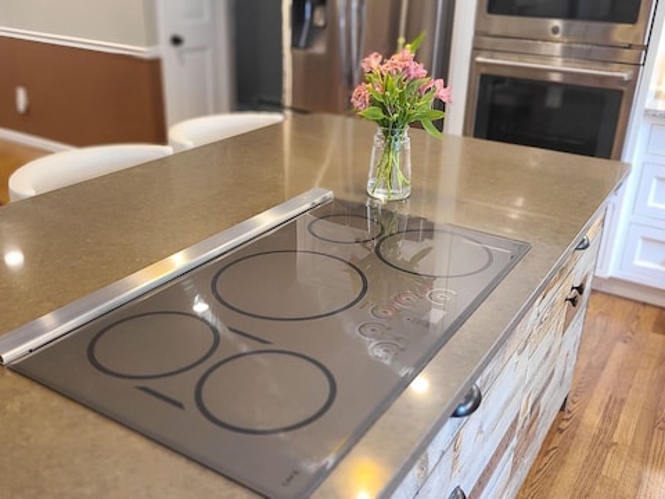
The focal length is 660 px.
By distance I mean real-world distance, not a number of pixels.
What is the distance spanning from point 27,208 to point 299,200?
57 centimetres

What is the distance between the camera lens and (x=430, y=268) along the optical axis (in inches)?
46.4

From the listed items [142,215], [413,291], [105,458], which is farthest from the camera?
[142,215]

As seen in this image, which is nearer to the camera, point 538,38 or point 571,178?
point 571,178

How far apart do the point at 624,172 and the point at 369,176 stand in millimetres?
719

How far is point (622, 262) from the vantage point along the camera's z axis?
2.90 metres

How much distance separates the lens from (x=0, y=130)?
510 centimetres

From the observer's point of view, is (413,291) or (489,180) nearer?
(413,291)

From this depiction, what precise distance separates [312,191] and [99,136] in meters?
3.43

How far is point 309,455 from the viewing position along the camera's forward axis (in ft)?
2.35

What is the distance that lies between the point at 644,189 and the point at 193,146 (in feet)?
6.24

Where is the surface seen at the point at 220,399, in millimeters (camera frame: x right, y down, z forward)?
(-136, 183, 803)

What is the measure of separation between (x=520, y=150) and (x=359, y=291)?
1050 millimetres

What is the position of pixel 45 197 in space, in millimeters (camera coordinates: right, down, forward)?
(-628, -114, 1445)

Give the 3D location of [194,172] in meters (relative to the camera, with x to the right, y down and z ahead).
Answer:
(-0.35, -0.19, 1.67)

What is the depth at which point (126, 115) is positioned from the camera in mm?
4325

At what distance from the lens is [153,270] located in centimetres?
111

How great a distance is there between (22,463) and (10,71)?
4.82 metres

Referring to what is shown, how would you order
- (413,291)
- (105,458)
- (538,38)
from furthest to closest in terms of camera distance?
(538,38) → (413,291) → (105,458)

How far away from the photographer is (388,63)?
138 centimetres

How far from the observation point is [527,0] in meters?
2.70

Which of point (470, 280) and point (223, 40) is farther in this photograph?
point (223, 40)

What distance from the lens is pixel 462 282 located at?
44.1 inches
